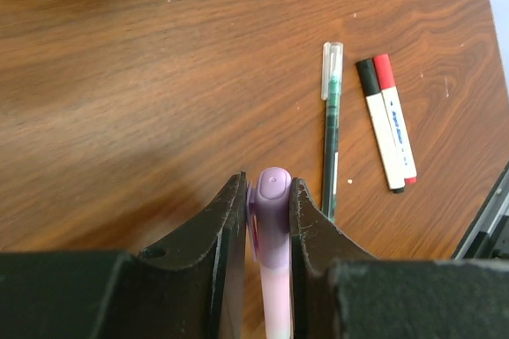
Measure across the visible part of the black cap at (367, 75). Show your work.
True span: about 2.9 cm
Opposite edges: (363, 60), (373, 94)
Span in the image = sqrt((373 - 363)^2 + (94 - 60)^2) = 35 px
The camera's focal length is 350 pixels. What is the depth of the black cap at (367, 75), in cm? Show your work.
Depth = focal length * true span / span in the image = 350 * 2.9 / 35 = 29.0 cm
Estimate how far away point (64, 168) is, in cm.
14.5
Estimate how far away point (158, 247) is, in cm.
7.8
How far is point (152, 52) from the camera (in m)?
0.173
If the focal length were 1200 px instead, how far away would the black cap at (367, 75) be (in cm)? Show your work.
Depth = focal length * true span / span in the image = 1200 * 2.9 / 35 = 99.4 cm
